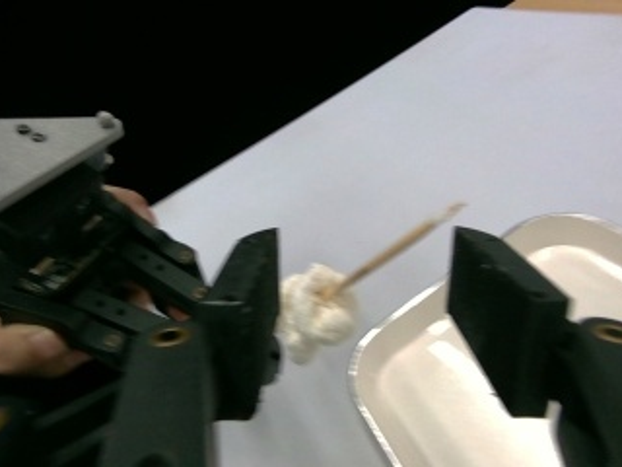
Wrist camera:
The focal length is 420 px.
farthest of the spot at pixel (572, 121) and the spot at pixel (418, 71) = the spot at pixel (418, 71)
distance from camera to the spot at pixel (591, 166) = 10.2 in
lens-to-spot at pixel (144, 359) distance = 2.7 in
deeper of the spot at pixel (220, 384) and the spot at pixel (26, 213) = the spot at pixel (26, 213)
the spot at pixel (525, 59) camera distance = 15.2 in
